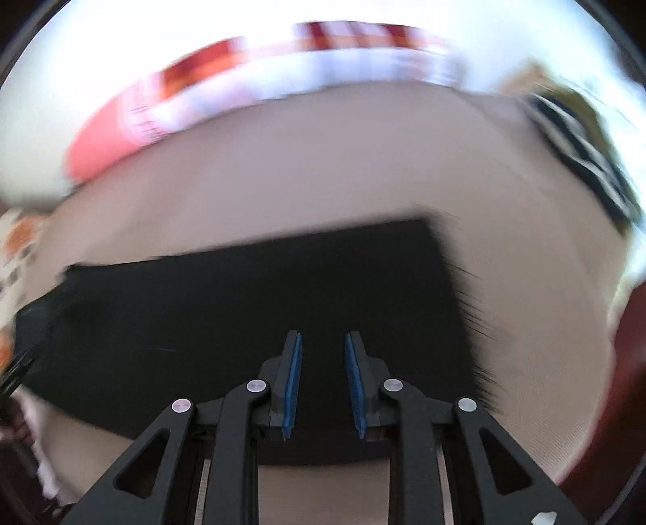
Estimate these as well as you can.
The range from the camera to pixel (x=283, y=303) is 17 cm.
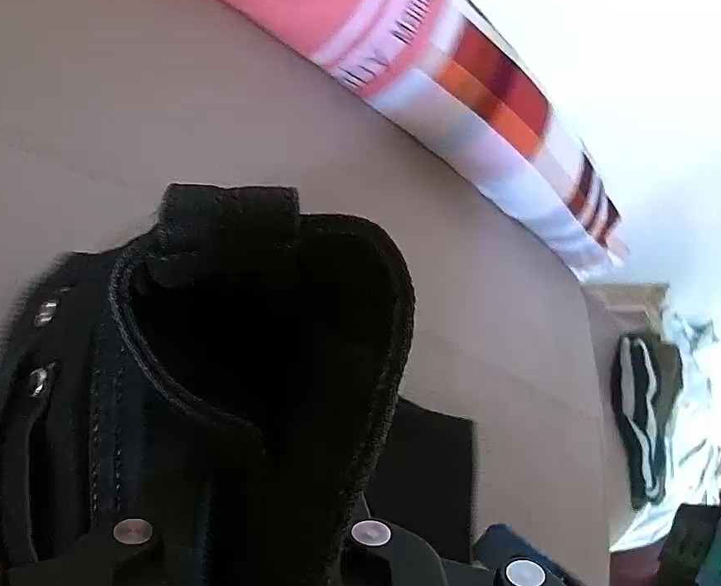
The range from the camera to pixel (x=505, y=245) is 66 cm.
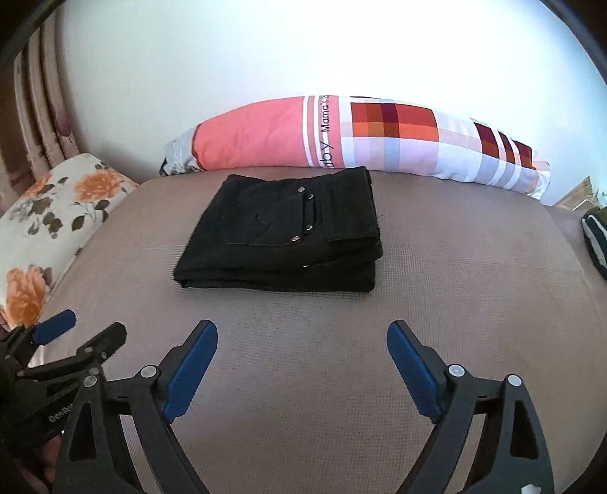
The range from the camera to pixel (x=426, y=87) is 35 cm.
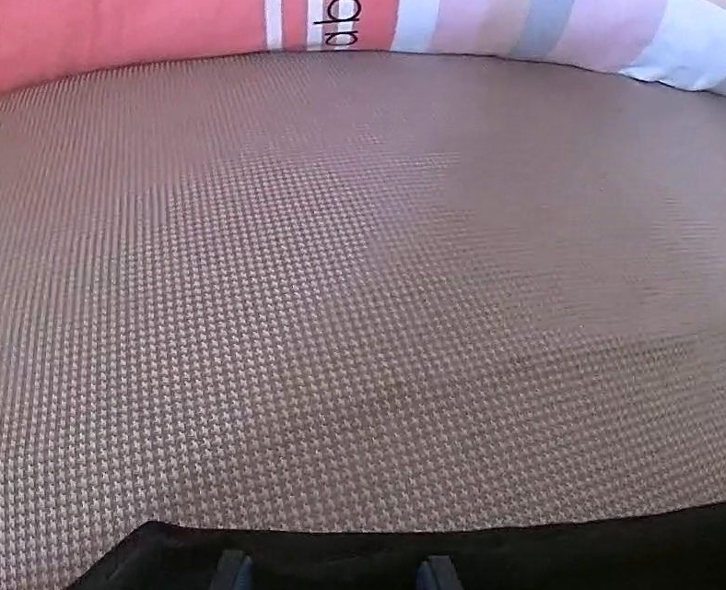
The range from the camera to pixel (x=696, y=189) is 29 cm.
